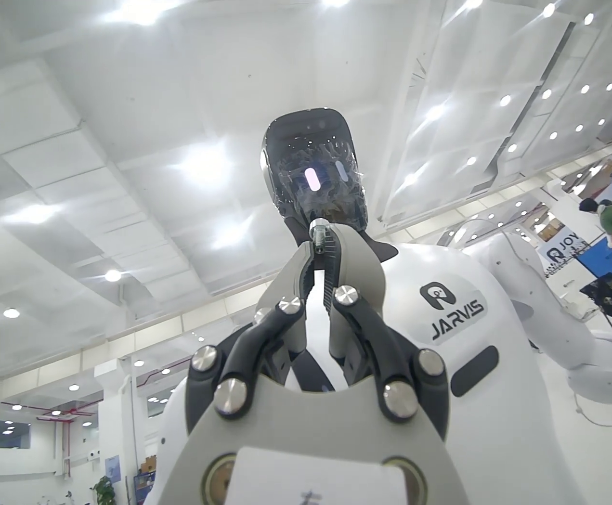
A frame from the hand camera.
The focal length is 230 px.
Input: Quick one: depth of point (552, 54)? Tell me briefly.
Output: The range from the camera to point (552, 54) is 3.43 m.
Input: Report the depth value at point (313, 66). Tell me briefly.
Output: From where the picture was taken, point (313, 66) is about 3.17 m away.
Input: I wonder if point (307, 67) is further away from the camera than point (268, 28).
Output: Yes
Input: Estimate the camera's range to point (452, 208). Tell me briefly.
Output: Measured from the camera, point (452, 208) is 6.09 m away.
